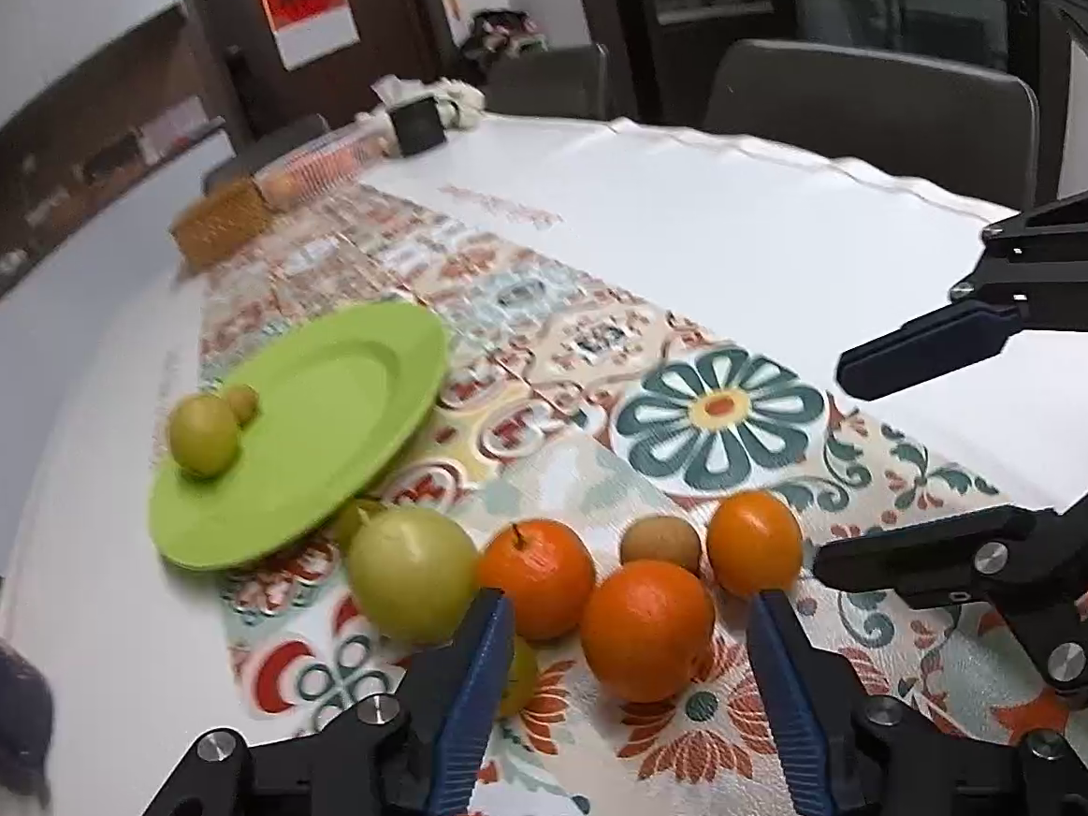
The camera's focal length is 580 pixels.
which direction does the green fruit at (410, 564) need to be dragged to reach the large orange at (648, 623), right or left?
right
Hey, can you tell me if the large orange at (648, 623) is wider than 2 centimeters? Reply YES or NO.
YES.
